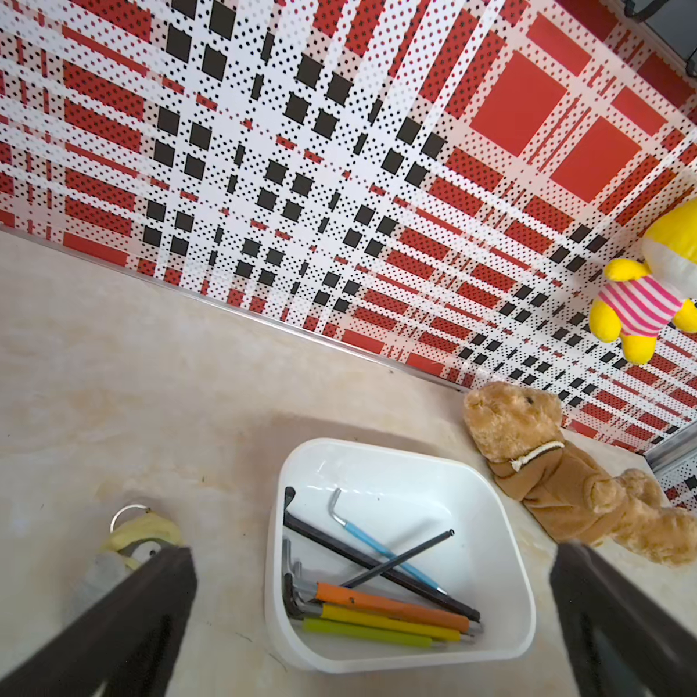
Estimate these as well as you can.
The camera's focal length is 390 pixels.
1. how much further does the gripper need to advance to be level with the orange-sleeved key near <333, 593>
0.145 meters
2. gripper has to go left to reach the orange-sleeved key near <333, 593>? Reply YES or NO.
YES
